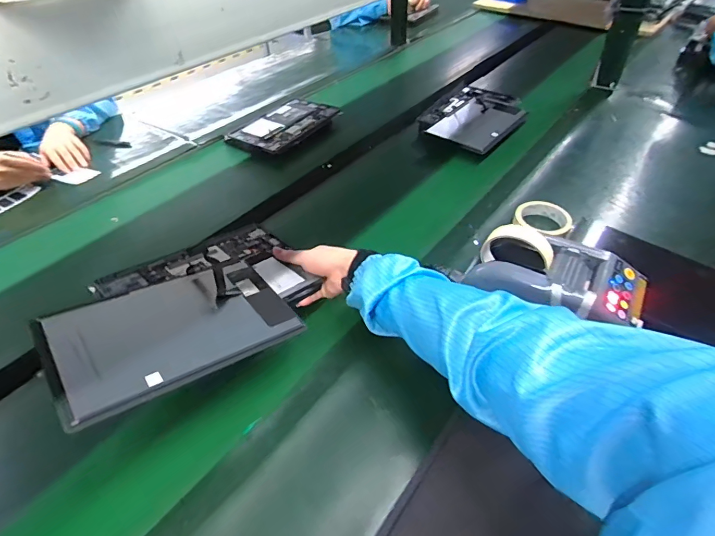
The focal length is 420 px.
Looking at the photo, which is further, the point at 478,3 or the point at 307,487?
the point at 478,3

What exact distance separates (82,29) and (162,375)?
0.312m

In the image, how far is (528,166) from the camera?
3.118ft

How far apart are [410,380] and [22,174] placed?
0.923 m

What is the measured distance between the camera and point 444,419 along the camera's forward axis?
50.6cm

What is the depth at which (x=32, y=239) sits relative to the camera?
0.762m

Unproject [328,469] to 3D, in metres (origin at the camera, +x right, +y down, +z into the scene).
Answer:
(-0.034, 0.232, 0.480)

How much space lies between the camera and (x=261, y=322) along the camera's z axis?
49.6cm

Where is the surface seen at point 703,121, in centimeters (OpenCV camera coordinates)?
(88.1, -37.2, 105.8)

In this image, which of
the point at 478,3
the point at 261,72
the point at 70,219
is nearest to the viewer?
the point at 70,219

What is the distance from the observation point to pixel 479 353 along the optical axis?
0.374 m

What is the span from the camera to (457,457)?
47.8 centimetres

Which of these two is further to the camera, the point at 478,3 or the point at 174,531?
the point at 478,3

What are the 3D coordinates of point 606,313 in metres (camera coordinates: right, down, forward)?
(0.276, 0.050, 0.461)

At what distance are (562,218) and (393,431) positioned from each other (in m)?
0.502

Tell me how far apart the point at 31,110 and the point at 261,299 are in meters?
0.347

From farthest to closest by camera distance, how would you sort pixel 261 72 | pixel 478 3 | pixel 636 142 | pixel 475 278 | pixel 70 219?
pixel 478 3 → pixel 261 72 → pixel 636 142 → pixel 70 219 → pixel 475 278

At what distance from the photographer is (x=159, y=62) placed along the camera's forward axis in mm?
240

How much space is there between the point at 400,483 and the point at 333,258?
29.0 centimetres

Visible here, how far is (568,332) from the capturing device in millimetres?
315

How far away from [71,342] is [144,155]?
712 mm

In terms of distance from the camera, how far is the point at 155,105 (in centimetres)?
129.5

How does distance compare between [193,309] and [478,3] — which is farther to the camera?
[478,3]
